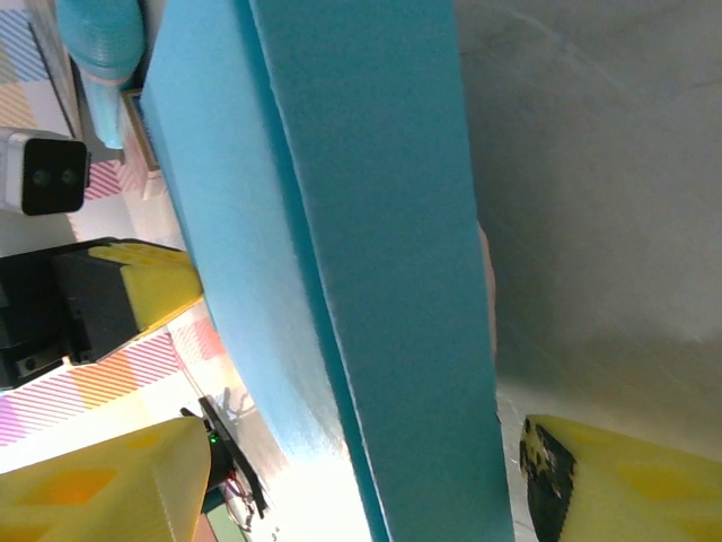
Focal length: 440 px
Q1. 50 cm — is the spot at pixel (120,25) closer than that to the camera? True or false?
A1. True

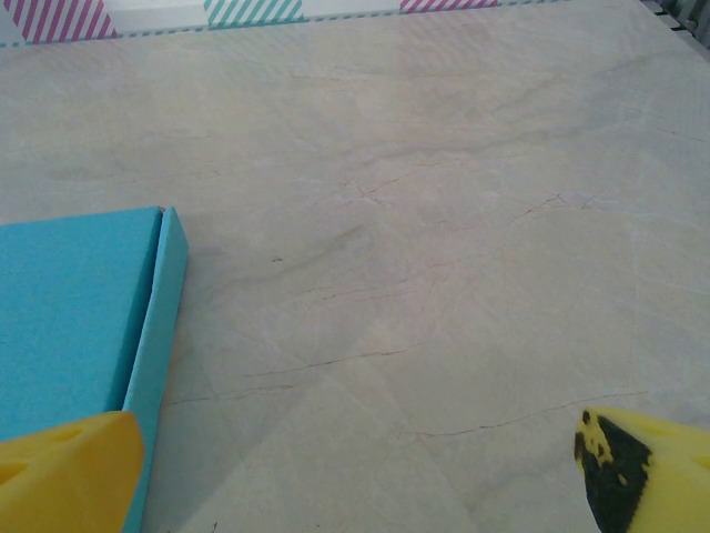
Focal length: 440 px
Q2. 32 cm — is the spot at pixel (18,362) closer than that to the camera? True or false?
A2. True

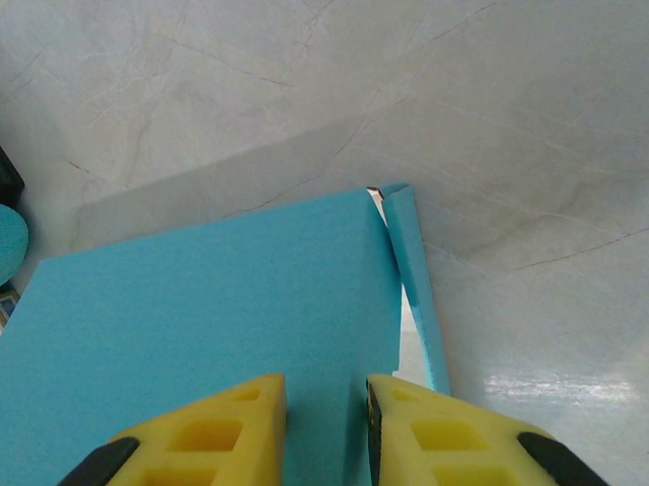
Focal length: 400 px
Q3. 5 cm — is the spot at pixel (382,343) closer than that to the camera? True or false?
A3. False

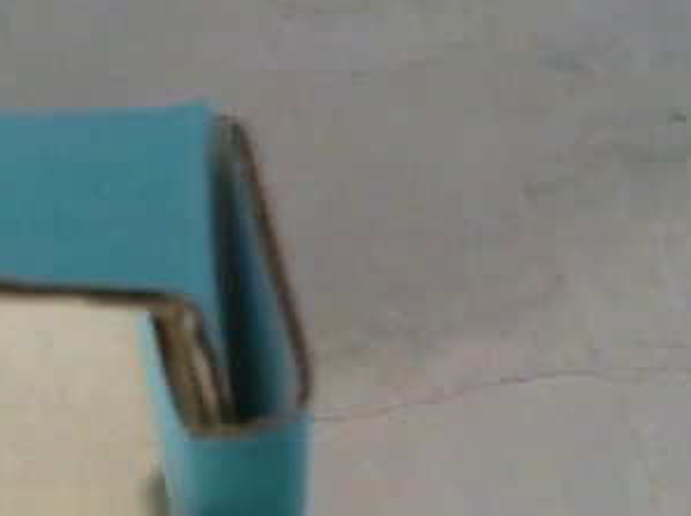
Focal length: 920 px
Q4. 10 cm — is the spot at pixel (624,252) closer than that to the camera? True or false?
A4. False

